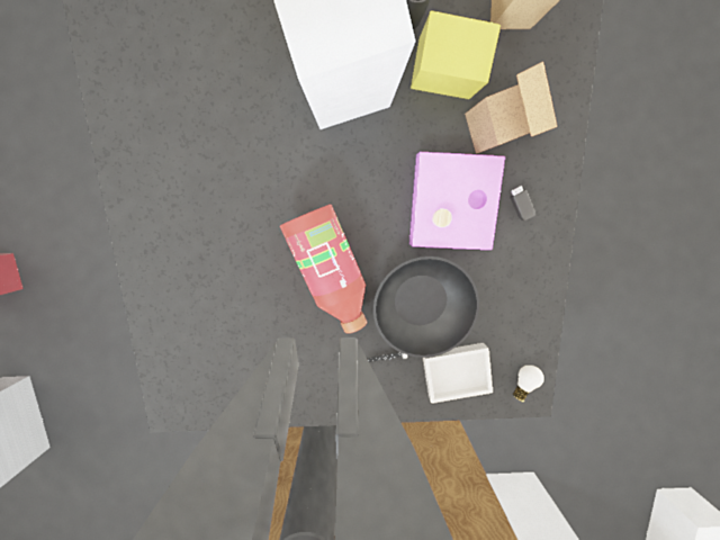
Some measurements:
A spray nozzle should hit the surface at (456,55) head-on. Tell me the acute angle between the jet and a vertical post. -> ~0 deg
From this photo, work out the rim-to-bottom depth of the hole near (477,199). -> ~1.2 cm
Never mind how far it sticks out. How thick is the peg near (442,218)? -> ~2.1 cm
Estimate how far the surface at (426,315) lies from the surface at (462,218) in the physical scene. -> ~13.5 cm
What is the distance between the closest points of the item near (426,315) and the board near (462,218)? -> ~1.5 cm
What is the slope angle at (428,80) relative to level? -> ~90 deg
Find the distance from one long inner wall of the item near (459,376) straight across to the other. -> ~5.9 cm
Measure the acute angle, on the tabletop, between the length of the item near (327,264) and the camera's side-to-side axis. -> ~67 deg
